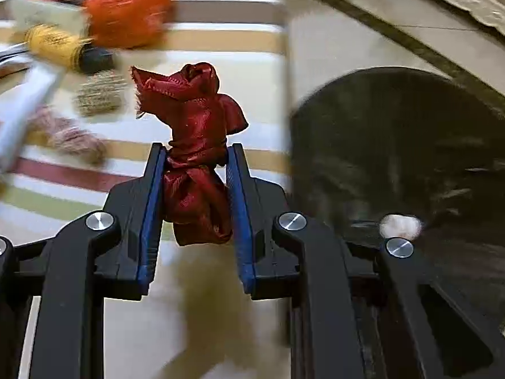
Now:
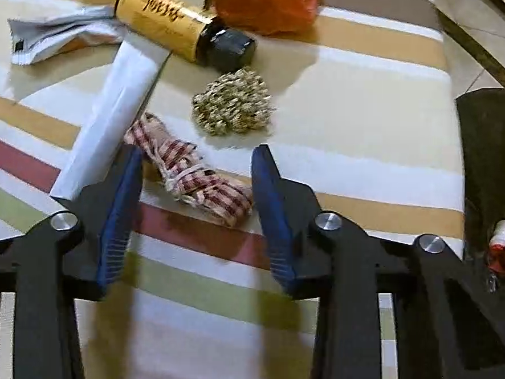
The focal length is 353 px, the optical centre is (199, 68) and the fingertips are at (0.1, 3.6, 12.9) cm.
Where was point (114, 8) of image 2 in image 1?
[27, 44]
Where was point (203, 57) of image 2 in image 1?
[82, 68]
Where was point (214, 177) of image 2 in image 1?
[76, 136]
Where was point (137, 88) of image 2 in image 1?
[40, 92]
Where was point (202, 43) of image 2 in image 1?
[80, 59]
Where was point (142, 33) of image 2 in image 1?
[46, 58]
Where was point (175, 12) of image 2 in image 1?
[62, 41]
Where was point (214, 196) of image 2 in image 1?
[75, 147]
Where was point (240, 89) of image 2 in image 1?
[98, 84]
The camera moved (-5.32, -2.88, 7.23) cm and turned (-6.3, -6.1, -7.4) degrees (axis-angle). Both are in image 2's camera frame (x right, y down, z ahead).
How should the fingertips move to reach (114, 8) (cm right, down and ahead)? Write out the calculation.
In image 1: (27, 44)
Lens distortion: too large to triangulate
Estimated depth ≈ 17.9 cm
Right of the camera ≈ -4.4 cm
Down from the camera ≈ -3.2 cm
From the fingertips = (right, down, depth) - fingertips = (-4.4, -3.2, 17.9) - (0.1, 3.6, 12.9) = (-4.5, -6.8, 5.0) cm
Is that point where the fingertips would close? no
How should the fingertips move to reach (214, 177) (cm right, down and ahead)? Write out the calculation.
In image 1: (76, 136)
Lens distortion: too large to triangulate
Estimated depth ≈ 11.7 cm
Right of the camera = (x - centre x) × depth / focal length = (214 - 199) × 11.7 / 353 = 0.5 cm
Down from the camera = (y - centre y) × depth / focal length = (177 - 68) × 11.7 / 353 = 3.6 cm
From the fingertips = (right, down, depth) - fingertips = (0.5, 3.6, 11.7) - (0.1, 3.6, 12.9) = (0.4, 0.0, -1.2) cm
Is that point where the fingertips would close? yes
